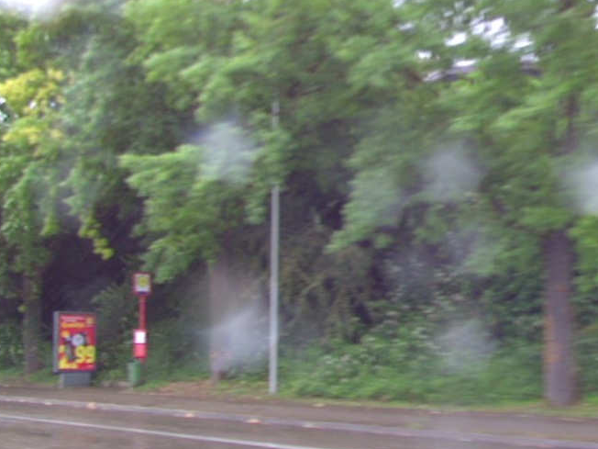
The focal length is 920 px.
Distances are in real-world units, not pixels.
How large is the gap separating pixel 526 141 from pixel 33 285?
21810 mm

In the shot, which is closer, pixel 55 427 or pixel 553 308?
pixel 55 427

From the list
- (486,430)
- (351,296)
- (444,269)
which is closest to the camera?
(486,430)

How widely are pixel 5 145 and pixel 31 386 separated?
8.54 meters

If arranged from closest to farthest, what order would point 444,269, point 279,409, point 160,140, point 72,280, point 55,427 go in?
point 55,427 → point 279,409 → point 160,140 → point 444,269 → point 72,280

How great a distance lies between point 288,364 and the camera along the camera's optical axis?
23.9 metres

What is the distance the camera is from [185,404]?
22.6 metres

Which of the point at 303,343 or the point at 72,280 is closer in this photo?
the point at 303,343

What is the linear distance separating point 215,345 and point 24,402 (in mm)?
6740

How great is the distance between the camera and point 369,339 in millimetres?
23091

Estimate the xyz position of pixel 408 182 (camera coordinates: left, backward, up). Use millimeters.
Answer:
(-2002, -16750, 756)

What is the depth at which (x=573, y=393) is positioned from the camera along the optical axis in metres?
16.3

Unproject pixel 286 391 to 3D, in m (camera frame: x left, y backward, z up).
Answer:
(0.29, -22.55, -3.98)

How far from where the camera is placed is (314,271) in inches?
998

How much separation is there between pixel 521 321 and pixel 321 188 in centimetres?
669

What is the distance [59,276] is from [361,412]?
64.1ft

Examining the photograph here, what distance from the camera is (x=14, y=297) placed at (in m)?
34.1

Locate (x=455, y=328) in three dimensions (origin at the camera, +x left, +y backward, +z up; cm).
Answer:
(-387, -2244, -248)

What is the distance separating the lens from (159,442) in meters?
13.6

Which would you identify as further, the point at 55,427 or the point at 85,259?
the point at 85,259

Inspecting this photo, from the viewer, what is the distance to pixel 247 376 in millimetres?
25400

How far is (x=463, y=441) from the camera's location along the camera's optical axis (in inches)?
546

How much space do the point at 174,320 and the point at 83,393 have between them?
5100mm
